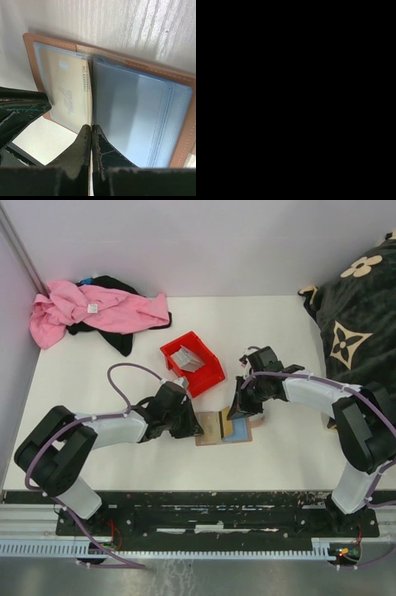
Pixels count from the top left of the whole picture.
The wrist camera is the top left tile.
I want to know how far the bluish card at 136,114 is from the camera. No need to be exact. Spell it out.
sixteen centimetres
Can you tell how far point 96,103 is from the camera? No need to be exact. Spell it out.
eighteen centimetres
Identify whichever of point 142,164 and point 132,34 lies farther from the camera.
point 142,164
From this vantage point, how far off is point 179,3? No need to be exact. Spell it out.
eleven centimetres
